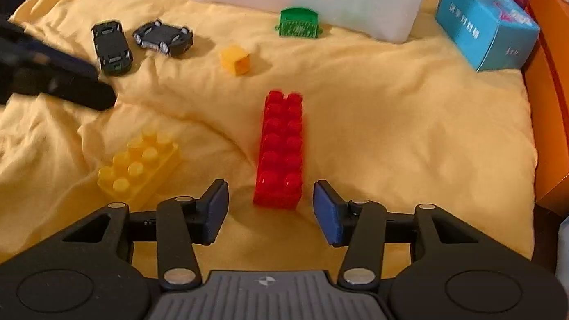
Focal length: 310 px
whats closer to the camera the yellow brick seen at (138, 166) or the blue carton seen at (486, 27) yellow brick
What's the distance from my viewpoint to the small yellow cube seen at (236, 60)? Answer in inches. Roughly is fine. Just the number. 9
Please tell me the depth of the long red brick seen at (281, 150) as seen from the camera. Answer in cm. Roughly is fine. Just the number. 17
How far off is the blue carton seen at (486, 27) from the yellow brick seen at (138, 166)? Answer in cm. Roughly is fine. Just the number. 32
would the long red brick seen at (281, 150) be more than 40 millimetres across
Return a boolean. false
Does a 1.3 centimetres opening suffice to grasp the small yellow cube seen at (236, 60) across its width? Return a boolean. false
